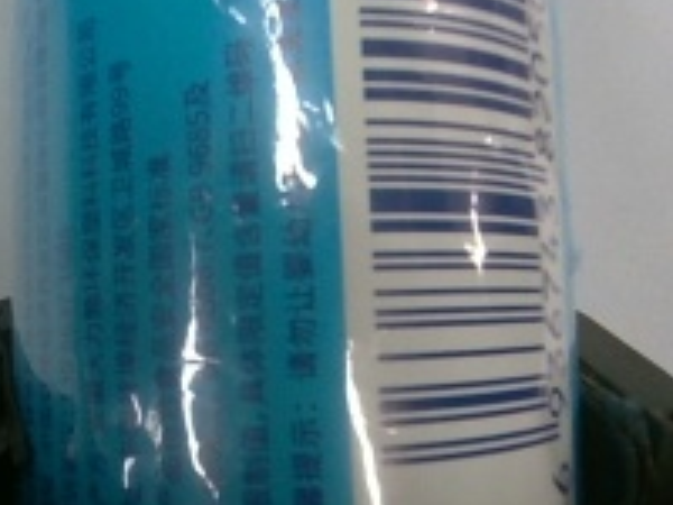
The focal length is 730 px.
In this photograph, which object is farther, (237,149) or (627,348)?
(627,348)

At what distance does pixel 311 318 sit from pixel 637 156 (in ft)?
0.299

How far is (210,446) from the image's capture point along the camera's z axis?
58mm

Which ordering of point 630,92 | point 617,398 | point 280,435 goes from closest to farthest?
point 280,435
point 617,398
point 630,92

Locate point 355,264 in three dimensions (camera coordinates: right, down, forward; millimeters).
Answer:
(1, 1, 61)

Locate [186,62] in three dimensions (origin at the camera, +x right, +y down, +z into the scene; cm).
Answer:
(-1.3, -1.6, 6.1)

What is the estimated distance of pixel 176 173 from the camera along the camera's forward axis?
61 millimetres

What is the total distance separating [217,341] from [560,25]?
96 millimetres

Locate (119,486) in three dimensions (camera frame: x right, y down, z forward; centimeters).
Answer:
(-1.9, 2.0, 6.0)

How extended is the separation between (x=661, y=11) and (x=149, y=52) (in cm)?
10.5

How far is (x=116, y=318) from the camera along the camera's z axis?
0.061 m

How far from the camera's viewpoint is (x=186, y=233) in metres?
0.060

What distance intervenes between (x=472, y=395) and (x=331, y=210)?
0.066 ft

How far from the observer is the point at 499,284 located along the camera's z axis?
0.068 metres

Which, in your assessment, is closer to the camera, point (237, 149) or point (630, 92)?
point (237, 149)

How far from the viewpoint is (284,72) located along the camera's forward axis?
6.2 cm

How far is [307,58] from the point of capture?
6.2 centimetres

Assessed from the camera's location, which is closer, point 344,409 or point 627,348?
point 344,409

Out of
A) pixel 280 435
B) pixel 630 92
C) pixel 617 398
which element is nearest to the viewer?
pixel 280 435

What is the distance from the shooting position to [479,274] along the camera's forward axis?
6.7 cm

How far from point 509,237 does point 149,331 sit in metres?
0.033

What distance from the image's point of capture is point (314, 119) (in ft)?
0.203
